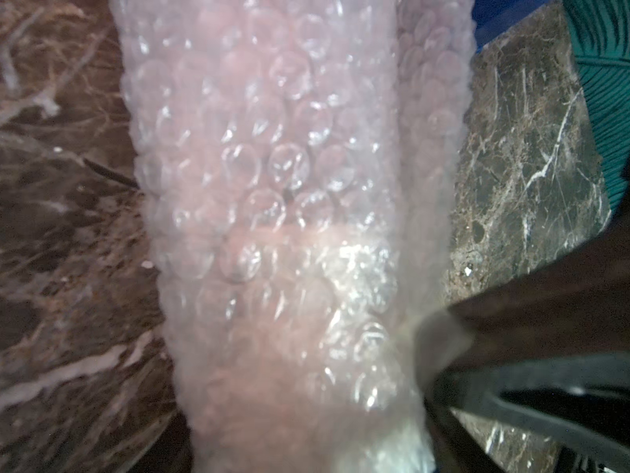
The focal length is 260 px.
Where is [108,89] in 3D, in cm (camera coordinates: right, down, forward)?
(-6.8, -4.6, 8.6)

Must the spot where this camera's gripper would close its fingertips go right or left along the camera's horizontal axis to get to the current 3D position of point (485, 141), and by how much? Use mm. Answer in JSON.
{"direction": "right", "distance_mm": 134}

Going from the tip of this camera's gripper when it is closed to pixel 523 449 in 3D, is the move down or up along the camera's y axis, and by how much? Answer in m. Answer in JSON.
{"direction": "down", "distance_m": 0.120}

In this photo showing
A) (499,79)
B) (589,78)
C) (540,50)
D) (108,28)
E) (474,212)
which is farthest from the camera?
(589,78)

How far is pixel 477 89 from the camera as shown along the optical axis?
201mm

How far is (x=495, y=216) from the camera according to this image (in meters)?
0.21

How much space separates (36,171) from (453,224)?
0.677ft

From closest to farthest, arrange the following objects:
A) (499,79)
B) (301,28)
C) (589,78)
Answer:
1. (301,28)
2. (499,79)
3. (589,78)

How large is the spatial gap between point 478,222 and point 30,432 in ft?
0.81

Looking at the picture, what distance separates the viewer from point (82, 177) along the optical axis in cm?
8.3

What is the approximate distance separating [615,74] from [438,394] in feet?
1.74

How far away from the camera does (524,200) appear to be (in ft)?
0.79

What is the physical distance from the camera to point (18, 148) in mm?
76

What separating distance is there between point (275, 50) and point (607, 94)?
54.2 centimetres

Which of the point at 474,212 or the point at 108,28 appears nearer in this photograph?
the point at 108,28

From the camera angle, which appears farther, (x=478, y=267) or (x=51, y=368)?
(x=478, y=267)

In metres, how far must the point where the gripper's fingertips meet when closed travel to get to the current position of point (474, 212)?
0.17

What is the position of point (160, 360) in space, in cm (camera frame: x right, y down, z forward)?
(-5.4, 4.1, 9.4)

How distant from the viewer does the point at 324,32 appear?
0.213ft

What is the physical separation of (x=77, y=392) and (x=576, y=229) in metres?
0.44

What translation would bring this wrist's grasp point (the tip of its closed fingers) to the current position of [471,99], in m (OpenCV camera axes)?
(0.118, -0.145, 0.101)

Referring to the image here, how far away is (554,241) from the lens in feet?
0.90

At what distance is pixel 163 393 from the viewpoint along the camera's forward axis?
94mm

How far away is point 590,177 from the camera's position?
0.34 metres

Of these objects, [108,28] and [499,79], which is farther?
[499,79]

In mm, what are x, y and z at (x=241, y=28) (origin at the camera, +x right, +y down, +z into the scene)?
(-18, -48, 64)

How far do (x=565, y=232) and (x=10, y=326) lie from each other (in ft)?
1.38
